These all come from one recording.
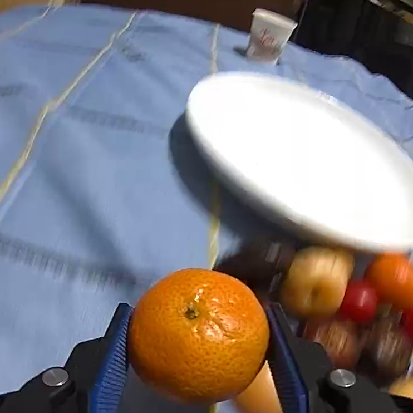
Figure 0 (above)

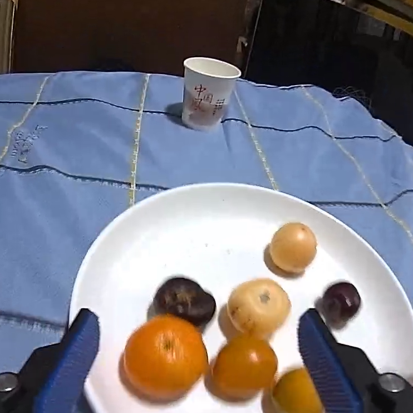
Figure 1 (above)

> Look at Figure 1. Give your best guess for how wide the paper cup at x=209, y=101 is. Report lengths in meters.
Looks like 0.060 m.
